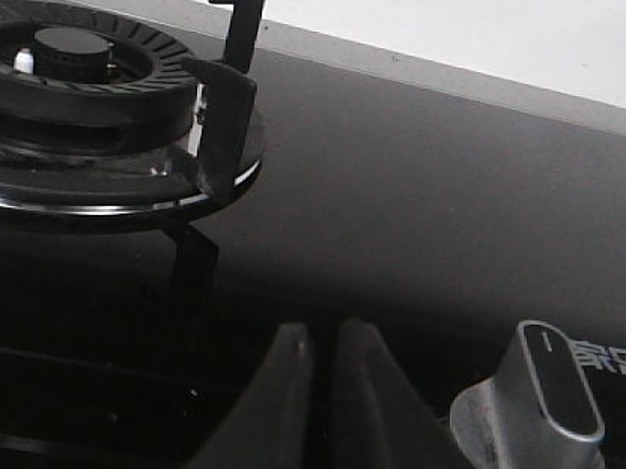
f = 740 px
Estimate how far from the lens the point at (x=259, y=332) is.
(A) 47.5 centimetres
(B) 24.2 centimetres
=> B
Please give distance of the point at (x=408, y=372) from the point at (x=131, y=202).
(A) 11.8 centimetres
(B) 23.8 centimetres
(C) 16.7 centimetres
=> A
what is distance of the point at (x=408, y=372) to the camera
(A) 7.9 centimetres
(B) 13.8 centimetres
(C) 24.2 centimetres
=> C
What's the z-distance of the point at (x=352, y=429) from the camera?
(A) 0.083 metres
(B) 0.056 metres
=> A
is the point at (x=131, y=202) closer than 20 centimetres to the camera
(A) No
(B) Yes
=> A
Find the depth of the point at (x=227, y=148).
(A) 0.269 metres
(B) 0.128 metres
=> A
